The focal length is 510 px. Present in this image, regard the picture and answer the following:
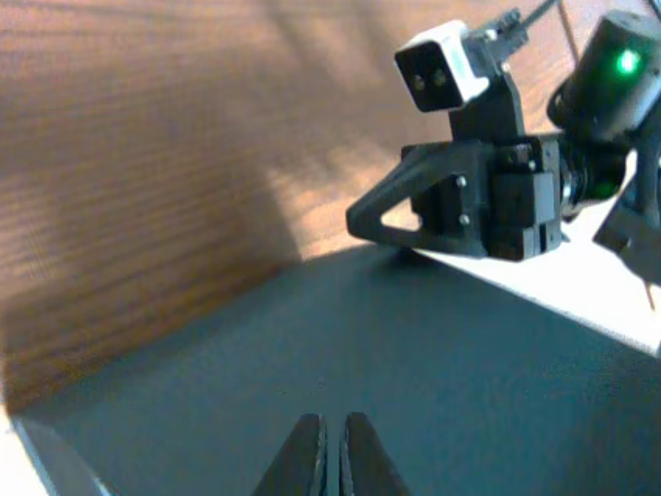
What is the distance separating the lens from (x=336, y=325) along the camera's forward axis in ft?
0.801

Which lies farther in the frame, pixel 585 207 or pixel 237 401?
pixel 585 207

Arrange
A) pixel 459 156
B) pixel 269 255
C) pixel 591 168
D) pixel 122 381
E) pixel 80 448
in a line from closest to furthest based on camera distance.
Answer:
pixel 80 448, pixel 122 381, pixel 459 156, pixel 591 168, pixel 269 255

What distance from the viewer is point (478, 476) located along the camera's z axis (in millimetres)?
158

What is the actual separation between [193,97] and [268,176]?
7.2 centimetres

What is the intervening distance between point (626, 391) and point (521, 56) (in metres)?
0.624

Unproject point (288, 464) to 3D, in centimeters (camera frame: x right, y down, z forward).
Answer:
(-0.6, 3.1, 7.1)

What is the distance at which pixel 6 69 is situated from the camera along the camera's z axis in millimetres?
258

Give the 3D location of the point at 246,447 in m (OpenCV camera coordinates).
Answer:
(-0.030, 0.072, 0.179)

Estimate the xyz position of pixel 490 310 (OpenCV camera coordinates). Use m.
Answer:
(0.077, 0.030, 0.241)

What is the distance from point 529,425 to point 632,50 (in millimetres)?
206

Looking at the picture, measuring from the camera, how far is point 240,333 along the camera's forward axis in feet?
0.801

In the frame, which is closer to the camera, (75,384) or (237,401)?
(237,401)

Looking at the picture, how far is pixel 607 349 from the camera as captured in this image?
0.209 meters

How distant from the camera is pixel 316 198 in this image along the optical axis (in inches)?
15.39

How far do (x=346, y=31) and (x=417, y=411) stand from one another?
36.5 centimetres

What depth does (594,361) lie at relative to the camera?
0.203 m

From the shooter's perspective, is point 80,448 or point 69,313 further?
point 69,313

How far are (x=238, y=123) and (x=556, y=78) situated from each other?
24.20 inches

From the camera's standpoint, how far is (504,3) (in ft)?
2.273

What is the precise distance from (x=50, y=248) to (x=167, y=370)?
96 mm

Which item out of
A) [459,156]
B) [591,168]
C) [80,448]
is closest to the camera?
[80,448]

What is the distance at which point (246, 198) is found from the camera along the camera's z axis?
0.346 metres
